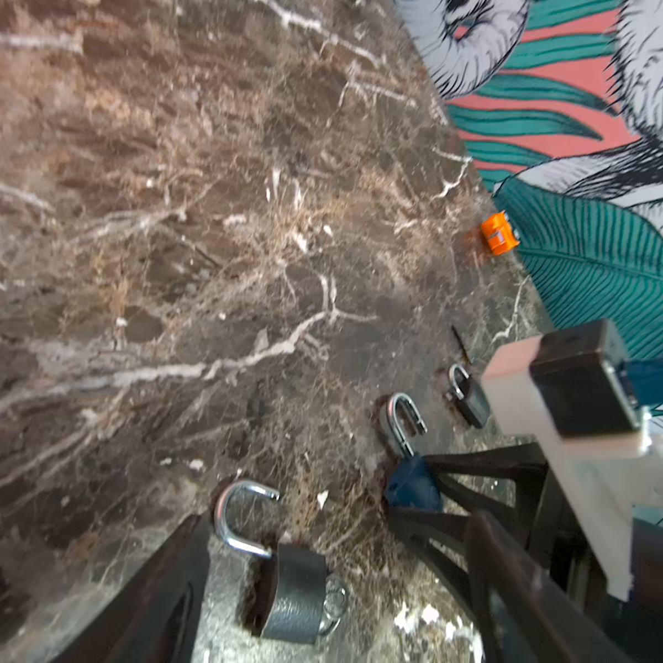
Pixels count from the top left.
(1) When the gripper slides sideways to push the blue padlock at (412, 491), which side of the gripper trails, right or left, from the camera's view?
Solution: Left
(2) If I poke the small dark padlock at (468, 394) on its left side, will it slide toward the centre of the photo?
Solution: No
